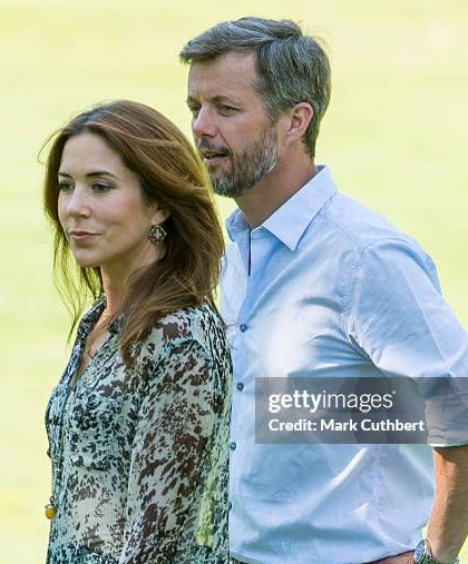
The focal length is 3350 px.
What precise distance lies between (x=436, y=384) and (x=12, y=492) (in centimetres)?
1390

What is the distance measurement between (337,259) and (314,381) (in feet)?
0.94

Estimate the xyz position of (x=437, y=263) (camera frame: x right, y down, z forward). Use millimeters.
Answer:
(1849, -172, 30476)

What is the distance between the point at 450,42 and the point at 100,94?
570 cm

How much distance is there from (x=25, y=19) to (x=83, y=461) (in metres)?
40.1

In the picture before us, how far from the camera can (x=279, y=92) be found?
327 inches

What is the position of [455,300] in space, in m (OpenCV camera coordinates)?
(1.91, 0.16, 28.97)

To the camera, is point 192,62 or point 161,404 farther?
point 192,62

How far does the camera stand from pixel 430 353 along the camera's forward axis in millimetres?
7478

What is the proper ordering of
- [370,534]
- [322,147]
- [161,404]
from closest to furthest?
1. [161,404]
2. [370,534]
3. [322,147]

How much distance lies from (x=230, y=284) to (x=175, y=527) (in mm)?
2310

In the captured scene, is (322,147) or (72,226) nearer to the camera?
(72,226)

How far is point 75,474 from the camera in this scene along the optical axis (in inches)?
245

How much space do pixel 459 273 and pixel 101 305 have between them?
2373cm

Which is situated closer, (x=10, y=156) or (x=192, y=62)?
(x=192, y=62)

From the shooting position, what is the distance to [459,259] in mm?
31069

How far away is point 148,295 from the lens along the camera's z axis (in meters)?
6.28

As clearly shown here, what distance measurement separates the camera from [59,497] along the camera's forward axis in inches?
251

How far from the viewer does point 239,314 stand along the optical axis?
8.06 m

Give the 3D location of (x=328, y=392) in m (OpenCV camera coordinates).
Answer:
(0.21, 0.25, 7.64)

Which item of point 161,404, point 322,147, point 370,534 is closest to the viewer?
point 161,404

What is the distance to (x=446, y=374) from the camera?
7.46m

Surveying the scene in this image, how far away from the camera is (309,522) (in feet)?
25.0
